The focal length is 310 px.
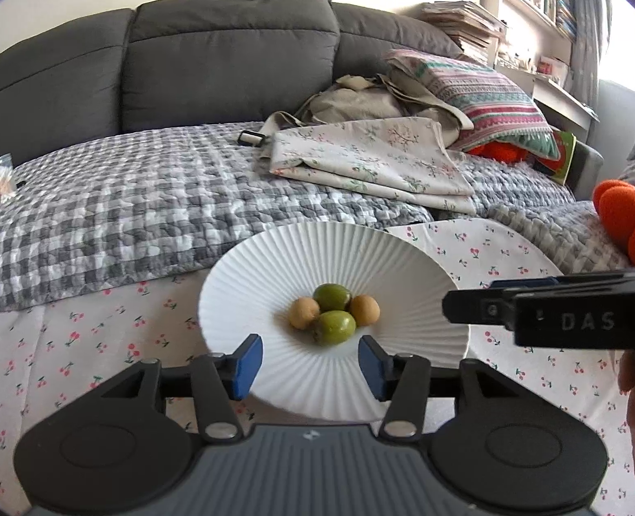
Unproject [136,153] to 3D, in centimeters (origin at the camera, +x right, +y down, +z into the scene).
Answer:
(-32.7, -19.3, 45.9)

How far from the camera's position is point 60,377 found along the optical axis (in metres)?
0.18

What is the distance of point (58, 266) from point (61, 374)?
0.12 m

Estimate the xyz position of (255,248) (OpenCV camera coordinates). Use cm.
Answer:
(-5.9, -0.9, 28.6)

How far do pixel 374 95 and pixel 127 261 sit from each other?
0.60 meters

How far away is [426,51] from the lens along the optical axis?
2.667ft

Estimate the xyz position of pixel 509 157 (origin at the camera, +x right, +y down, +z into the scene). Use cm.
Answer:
(47.5, -25.1, 61.1)

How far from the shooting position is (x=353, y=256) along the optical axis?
12.03 inches

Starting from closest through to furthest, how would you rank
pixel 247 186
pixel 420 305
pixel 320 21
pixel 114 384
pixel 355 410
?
pixel 114 384 < pixel 355 410 < pixel 420 305 < pixel 247 186 < pixel 320 21

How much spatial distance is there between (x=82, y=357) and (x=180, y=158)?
1.058ft

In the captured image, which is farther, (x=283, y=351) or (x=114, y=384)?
(x=283, y=351)

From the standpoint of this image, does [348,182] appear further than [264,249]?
Yes

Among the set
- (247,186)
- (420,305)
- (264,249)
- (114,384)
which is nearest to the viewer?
(114,384)

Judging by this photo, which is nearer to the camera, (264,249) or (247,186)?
(264,249)

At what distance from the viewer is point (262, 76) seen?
0.66 m

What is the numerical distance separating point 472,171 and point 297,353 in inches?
18.87

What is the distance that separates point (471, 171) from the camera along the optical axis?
50.5cm

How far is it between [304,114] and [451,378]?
0.70 meters

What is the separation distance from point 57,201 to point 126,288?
174 mm

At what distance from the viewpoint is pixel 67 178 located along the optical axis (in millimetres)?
356

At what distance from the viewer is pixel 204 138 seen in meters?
0.57

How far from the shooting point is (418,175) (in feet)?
1.44

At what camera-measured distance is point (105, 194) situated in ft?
0.98
